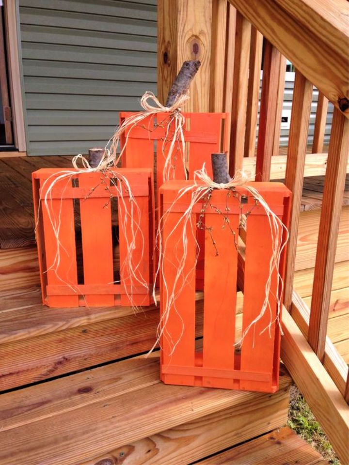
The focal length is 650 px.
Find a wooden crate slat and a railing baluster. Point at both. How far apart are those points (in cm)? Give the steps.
Wooden crate slat: at (220, 295), depth ~ 172.2 cm
Railing baluster: at (295, 169), depth ~ 179.9 cm
Gap in the image plane ~ 40.3 cm
Depth gap = 179.9 - 172.2 = 7.7 cm
Straight-line distance = sqrt(gap in the image plane**2 + depth gap**2) = sqrt(40.3**2 + 7.7**2) = 41.0 cm
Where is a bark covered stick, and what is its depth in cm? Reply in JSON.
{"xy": [182, 81], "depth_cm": 194.0}
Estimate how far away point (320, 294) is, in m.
1.765
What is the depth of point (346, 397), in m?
1.694
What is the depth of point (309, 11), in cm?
160.2
